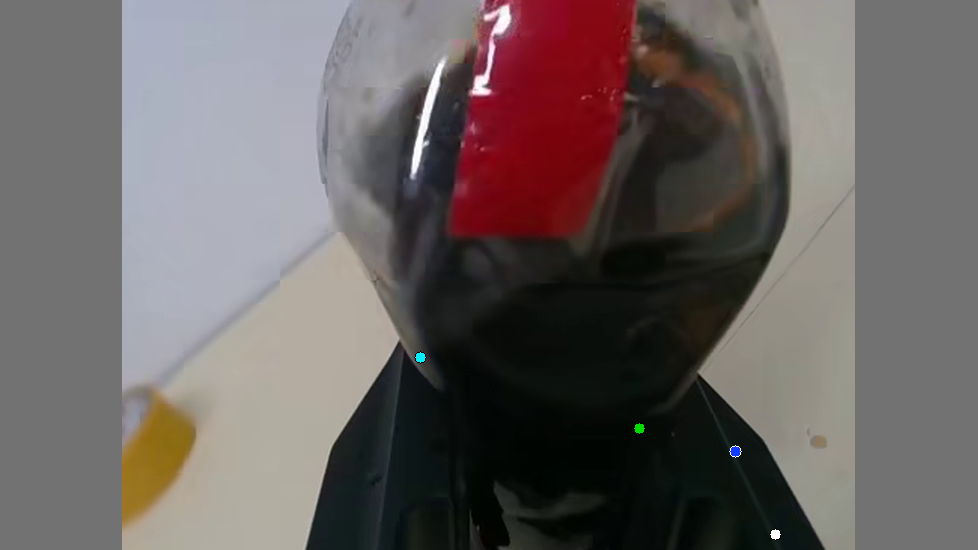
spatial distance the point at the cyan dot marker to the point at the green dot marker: 1.0 in
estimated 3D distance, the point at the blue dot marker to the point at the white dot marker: 0.4 in
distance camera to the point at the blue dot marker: 2.6 in
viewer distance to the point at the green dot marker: 2.7 in
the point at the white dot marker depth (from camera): 2.4 in
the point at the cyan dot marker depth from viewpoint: 2.6 in
